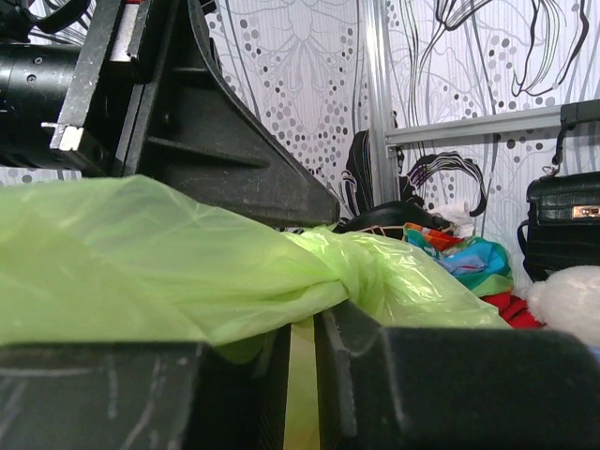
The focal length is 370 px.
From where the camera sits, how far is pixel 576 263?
0.52 m

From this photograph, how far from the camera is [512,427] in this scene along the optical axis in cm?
2.9

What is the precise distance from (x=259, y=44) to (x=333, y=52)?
17.2 cm

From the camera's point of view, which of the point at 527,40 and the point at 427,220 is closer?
the point at 527,40

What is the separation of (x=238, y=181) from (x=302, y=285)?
0.09 meters

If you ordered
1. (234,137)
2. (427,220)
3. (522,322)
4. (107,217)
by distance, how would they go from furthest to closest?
(427,220), (522,322), (234,137), (107,217)

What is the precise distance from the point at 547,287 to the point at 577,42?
1.157 feet

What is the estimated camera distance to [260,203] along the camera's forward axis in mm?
174

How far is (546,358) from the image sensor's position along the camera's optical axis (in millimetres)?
33

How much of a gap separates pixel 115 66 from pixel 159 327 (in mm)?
128

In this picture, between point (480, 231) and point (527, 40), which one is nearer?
point (527, 40)

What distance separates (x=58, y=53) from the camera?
0.533ft

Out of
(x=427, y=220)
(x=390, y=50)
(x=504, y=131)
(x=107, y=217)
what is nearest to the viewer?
(x=107, y=217)

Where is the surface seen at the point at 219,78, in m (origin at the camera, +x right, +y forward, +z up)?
(-0.039, 0.174, 0.073)

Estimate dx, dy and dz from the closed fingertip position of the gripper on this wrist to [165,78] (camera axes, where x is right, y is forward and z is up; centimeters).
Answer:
(-6.3, 1.8, 8.9)

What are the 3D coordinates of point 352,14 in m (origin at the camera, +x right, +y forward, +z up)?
(0.107, 0.764, 0.456)

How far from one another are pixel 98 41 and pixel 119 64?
12 millimetres

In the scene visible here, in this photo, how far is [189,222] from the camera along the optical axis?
9.2 centimetres

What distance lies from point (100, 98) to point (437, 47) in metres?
0.71

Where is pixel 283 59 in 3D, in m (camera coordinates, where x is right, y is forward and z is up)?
(-0.034, 0.695, 0.327)

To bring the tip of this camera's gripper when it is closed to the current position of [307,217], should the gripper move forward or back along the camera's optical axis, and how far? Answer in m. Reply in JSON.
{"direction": "forward", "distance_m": 0.025}

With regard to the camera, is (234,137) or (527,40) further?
(527,40)

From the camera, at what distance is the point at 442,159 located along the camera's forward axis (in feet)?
2.42

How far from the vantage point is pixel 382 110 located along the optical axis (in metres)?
0.81

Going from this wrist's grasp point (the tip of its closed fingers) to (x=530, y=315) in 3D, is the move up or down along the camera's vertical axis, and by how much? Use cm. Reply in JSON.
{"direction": "down", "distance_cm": 10.6}

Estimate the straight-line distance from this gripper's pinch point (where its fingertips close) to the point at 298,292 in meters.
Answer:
0.05

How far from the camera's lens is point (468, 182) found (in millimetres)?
704
